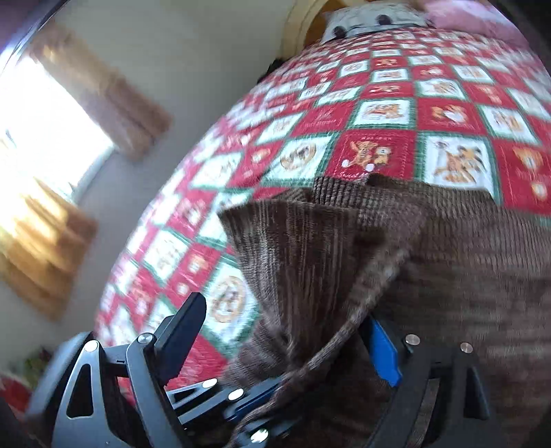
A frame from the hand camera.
[INFO] distance the spot at pixel (373, 306) to the sweater @ (303, 248) (centimetres): 4.7
[INFO] camera-to-sweater @ (303, 248) distance (centimetres): 11.2
[INFO] the spot at pixel (278, 105) vs the spot at pixel (171, 70) nearer camera: spot at pixel (278, 105)
